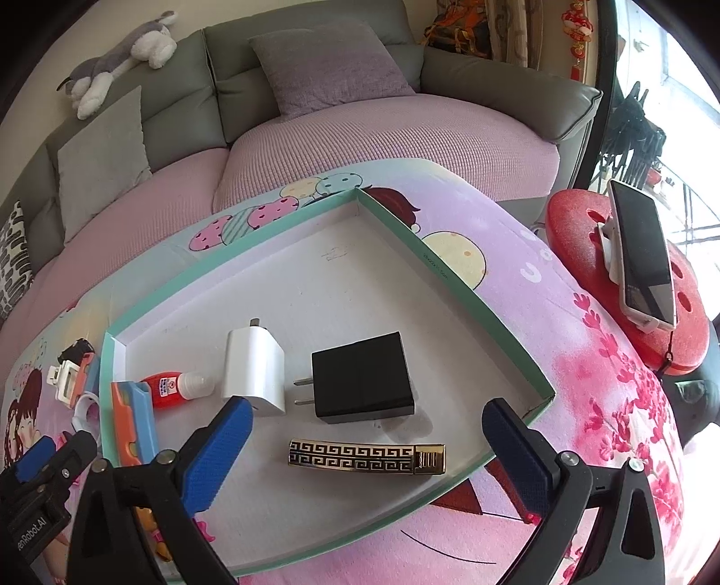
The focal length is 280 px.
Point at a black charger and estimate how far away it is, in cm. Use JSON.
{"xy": [362, 376], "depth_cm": 13.9}
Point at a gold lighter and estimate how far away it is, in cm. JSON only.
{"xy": [367, 458], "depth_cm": 12.3}
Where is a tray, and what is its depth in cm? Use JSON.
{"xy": [450, 275], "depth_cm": 17.2}
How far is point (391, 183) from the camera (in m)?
0.288
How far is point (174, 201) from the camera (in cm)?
40.1
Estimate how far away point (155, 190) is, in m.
0.455
